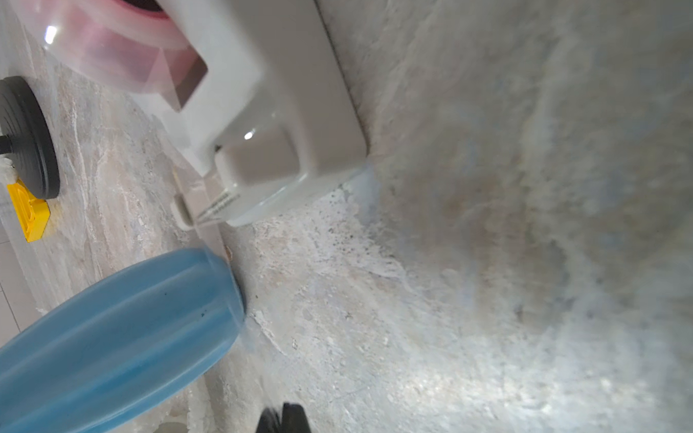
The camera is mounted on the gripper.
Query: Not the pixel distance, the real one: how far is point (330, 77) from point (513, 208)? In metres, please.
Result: Estimated: 0.058 meters.
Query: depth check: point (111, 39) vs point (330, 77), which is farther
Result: Point (330, 77) is farther.
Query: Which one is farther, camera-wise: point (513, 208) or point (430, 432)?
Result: Point (430, 432) is more distant.
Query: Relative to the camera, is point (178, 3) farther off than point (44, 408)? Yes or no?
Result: no
